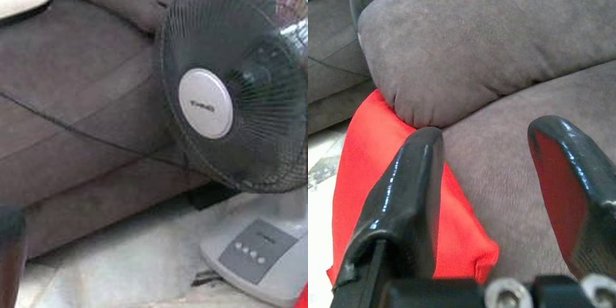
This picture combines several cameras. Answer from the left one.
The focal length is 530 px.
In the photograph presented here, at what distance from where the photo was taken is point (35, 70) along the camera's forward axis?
0.856 meters

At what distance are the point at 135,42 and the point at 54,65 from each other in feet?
0.463

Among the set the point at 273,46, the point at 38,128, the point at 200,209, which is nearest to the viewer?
the point at 273,46

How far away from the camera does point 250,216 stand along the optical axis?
0.993 m

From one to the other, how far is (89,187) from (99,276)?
0.627ft

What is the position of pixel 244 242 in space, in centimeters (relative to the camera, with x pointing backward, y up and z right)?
(-94.3, -16.0, 16.3)

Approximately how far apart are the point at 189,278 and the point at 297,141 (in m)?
0.384

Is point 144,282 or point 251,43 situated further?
point 144,282

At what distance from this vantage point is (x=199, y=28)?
719 millimetres

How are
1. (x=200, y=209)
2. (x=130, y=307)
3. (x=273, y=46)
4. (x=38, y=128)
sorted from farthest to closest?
(x=200, y=209) > (x=130, y=307) > (x=38, y=128) > (x=273, y=46)

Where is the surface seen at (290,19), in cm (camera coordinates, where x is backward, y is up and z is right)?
(-64.0, 15.8, 16.1)

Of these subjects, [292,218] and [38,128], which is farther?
[292,218]

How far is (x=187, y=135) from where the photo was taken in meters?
0.791

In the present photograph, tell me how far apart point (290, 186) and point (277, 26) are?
23.3 cm

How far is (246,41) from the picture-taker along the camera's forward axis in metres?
0.672

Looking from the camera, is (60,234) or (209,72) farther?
(60,234)

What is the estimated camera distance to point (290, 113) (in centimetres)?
68.2

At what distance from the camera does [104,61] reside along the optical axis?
87.0cm

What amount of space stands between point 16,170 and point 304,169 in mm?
442

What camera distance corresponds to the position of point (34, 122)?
2.728 ft

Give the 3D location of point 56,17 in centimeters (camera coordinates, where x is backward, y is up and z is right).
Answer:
(-98.6, 25.0, -18.0)

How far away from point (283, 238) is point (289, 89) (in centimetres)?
35.5

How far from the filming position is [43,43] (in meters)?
0.900
